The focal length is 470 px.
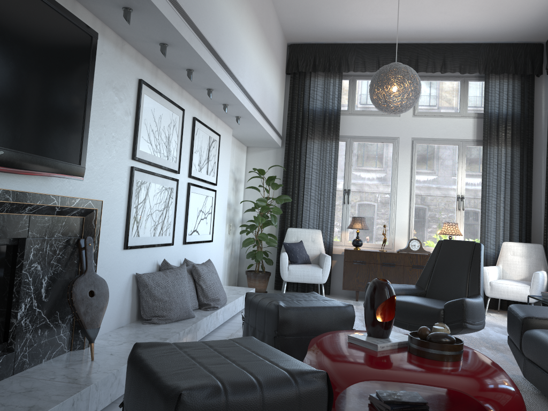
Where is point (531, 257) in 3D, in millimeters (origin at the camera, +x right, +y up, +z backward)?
(2949, -809, -5428)

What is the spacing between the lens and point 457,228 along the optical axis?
557 centimetres

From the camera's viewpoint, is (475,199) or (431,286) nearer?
(431,286)

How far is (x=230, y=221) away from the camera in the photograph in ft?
19.3

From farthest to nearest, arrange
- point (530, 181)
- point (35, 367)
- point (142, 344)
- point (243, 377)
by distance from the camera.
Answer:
point (530, 181), point (35, 367), point (142, 344), point (243, 377)

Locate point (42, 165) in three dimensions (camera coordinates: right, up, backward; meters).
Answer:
(-0.96, 0.09, -1.96)

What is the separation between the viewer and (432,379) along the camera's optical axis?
1.88m

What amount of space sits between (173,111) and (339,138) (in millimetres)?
3168

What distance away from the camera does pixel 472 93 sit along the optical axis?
6098 mm

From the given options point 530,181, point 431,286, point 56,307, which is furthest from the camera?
point 530,181

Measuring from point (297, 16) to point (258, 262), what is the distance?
9.70 feet

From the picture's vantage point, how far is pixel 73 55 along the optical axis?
214 centimetres

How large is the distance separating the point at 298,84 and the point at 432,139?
190 centimetres

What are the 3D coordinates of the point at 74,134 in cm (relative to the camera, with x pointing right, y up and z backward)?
(-92, 24, -218)

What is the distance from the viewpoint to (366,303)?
2320 millimetres

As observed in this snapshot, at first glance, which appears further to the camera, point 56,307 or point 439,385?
point 56,307

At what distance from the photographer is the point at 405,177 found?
6.12 meters

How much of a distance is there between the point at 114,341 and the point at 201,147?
205 cm

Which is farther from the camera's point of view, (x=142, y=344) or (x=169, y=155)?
(x=169, y=155)

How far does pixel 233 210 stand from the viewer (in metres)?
5.96

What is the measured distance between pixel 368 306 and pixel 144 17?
1.87m

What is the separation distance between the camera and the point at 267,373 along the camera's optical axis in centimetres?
152

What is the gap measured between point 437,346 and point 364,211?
13.7 feet
